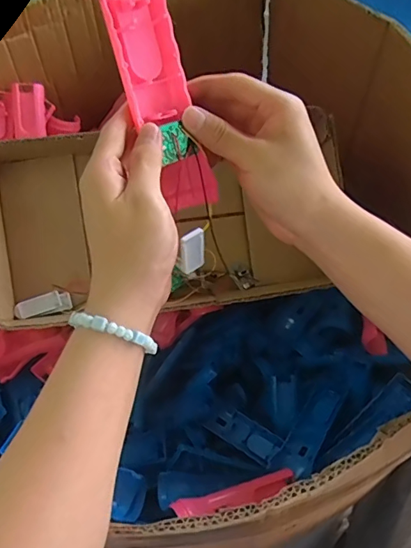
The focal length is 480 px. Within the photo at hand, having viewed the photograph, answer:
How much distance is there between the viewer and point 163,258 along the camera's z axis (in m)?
0.291

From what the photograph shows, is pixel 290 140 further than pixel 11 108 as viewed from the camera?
No

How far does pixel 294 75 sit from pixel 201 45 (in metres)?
0.156

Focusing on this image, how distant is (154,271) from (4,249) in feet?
1.246

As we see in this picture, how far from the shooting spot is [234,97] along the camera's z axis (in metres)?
0.335

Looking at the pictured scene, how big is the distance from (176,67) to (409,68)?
0.350 meters

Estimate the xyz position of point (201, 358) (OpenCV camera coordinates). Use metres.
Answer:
(-0.006, 0.129, 0.732)

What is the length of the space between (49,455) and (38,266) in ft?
1.367

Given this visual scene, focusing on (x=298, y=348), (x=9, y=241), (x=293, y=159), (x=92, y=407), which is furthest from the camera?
(x=298, y=348)

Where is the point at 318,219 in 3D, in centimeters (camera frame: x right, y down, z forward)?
(7.3, -3.5, 31.4)

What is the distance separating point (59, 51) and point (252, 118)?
47.2cm

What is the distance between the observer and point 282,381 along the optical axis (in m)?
0.685

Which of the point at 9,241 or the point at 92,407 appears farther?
the point at 9,241

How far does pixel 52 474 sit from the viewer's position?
251mm

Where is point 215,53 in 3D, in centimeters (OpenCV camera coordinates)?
(1.5, -35.7, 78.6)

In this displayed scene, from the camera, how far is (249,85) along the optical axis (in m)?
0.327

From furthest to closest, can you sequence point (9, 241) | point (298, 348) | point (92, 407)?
point (298, 348)
point (9, 241)
point (92, 407)

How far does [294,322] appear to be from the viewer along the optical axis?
742 mm

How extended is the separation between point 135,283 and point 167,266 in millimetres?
22

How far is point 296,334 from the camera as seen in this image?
730 mm

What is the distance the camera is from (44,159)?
2.017 feet

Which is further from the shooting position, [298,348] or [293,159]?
[298,348]

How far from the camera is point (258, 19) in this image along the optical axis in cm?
73.7
